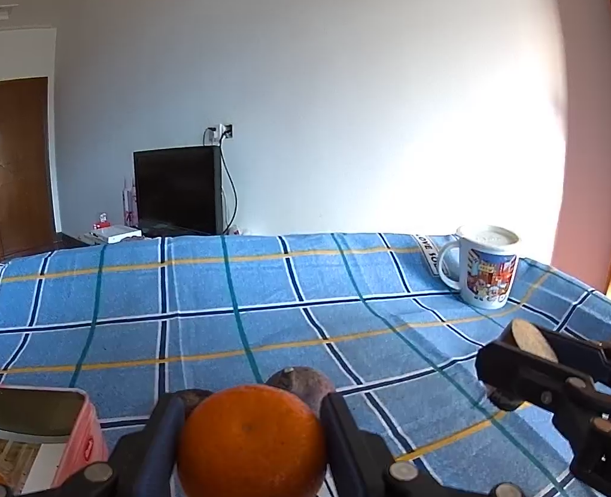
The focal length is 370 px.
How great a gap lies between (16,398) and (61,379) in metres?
0.084

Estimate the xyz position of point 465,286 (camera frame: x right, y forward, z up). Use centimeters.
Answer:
(22.4, 47.3, -4.5)

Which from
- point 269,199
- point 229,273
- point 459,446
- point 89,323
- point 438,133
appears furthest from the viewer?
point 269,199

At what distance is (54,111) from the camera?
332.2 cm

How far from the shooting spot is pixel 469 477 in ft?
0.592

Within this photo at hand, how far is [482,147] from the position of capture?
1087 millimetres

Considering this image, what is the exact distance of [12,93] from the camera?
2873 mm

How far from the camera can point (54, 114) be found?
3.357m

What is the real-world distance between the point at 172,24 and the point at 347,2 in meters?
1.221

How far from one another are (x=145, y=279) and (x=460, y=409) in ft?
1.148

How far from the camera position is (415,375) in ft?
0.958

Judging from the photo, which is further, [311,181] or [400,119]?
[311,181]

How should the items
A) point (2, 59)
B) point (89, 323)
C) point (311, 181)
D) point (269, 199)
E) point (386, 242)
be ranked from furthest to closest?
point (2, 59) → point (269, 199) → point (311, 181) → point (386, 242) → point (89, 323)

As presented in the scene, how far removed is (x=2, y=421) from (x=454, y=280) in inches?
21.77

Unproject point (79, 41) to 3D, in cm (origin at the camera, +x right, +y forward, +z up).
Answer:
(-208.8, 271.1, 220.2)

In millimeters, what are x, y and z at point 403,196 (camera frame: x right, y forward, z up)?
(356, 1296, 194)

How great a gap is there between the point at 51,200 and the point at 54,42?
203.1 centimetres

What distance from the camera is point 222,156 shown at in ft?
5.384

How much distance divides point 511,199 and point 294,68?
1.001 meters

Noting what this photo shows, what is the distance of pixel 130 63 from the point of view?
2.192m

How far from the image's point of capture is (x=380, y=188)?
4.403 ft

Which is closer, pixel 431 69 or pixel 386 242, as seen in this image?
pixel 386 242

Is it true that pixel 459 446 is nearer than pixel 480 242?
Yes
